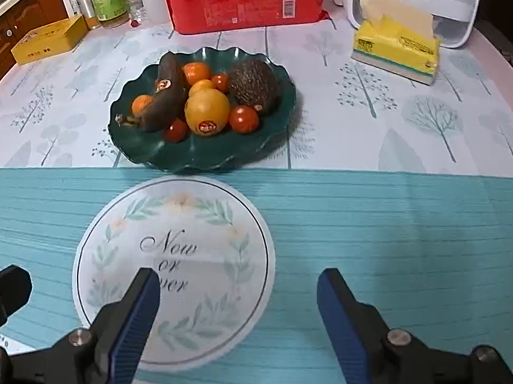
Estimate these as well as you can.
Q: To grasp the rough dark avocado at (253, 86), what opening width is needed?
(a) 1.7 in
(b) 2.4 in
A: (b) 2.4 in
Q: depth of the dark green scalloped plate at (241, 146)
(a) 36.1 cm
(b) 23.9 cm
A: (a) 36.1 cm
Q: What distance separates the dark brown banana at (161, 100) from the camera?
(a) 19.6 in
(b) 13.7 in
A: (b) 13.7 in
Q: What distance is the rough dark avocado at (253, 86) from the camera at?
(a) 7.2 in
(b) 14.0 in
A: (b) 14.0 in
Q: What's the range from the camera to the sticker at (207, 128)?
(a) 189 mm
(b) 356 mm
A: (b) 356 mm
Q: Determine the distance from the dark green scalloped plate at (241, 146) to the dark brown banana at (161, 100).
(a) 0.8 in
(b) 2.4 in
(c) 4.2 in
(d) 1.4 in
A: (c) 4.2 in
